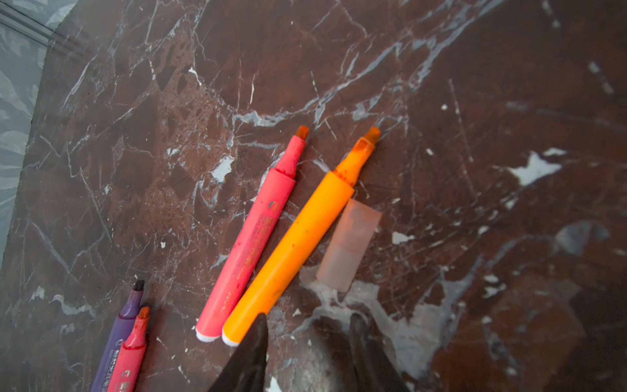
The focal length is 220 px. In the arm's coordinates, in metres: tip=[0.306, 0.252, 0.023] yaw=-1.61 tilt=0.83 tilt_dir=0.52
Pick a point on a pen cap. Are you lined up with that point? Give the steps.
Pen cap: at (358, 223)
Going straight down, the gripper lands at: (317, 315)
Offset right in the image: about 0.021 m
Offset up in the image: about 0.039 m
Image right, in the arm's axes = (cos(yaw), sin(yaw)) = (cos(-1.61), sin(-1.61)) = (-0.039, -0.999)
Image up, in the arm's axes = (-sin(yaw), cos(yaw)) = (0.999, -0.039)
Move = offset right * image right + offset up * image up = 0.021 * (-0.039, -0.999) + 0.039 * (0.999, -0.039) = (0.038, -0.023) m
Goal = tip + move = (0.306, 0.252) + (0.038, -0.023) = (0.344, 0.229) m
Length of the move = sqrt(0.038^2 + (-0.023)^2) = 0.044 m
Lined up (within 0.02 m)? 0.044 >= 0.02, so no
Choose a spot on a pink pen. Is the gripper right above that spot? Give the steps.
Pink pen: at (277, 187)
Going straight down, the gripper lands at: (317, 315)
Offset right in the image: about -0.015 m
Offset up in the image: about 0.058 m
Image right, in the arm's axes = (cos(yaw), sin(yaw)) = (cos(-1.61), sin(-1.61)) = (-0.039, -0.999)
Image up, in the arm's axes = (-sin(yaw), cos(yaw)) = (0.999, -0.039)
Move = offset right * image right + offset up * image up = -0.015 * (-0.039, -0.999) + 0.058 * (0.999, -0.039) = (0.059, 0.013) m
Goal = tip + move = (0.306, 0.252) + (0.059, 0.013) = (0.365, 0.265) m
Length of the move = sqrt(0.059^2 + 0.013^2) = 0.060 m
Lined up (within 0.02 m)? 0.060 >= 0.02, so no
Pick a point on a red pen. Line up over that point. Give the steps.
Red pen: at (134, 347)
Going straight down, the gripper lands at: (317, 315)
Offset right in the image: about -0.139 m
Offset up in the image: about -0.034 m
Image right, in the arm's axes = (cos(yaw), sin(yaw)) = (cos(-1.61), sin(-1.61)) = (-0.039, -0.999)
Image up, in the arm's axes = (-sin(yaw), cos(yaw)) = (0.999, -0.039)
Move = offset right * image right + offset up * image up = -0.139 * (-0.039, -0.999) + (-0.034) * (0.999, -0.039) = (-0.029, 0.140) m
Goal = tip + move = (0.306, 0.252) + (-0.029, 0.140) = (0.277, 0.392) m
Length of the move = sqrt((-0.029)^2 + 0.140^2) = 0.143 m
Lined up before moving (within 0.02 m)? 0.143 >= 0.02, so no
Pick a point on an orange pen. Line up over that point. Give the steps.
Orange pen: at (334, 192)
Going straight down, the gripper lands at: (317, 315)
Offset right in the image: about 0.015 m
Offset up in the image: about 0.052 m
Image right, in the arm's axes = (cos(yaw), sin(yaw)) = (cos(-1.61), sin(-1.61)) = (-0.039, -0.999)
Image up, in the arm's axes = (-sin(yaw), cos(yaw)) = (0.999, -0.039)
Move = offset right * image right + offset up * image up = 0.015 * (-0.039, -0.999) + 0.052 * (0.999, -0.039) = (0.051, -0.017) m
Goal = tip + move = (0.306, 0.252) + (0.051, -0.017) = (0.357, 0.235) m
Length of the move = sqrt(0.051^2 + (-0.017)^2) = 0.054 m
Lined up before moving (within 0.02 m)? 0.054 >= 0.02, so no
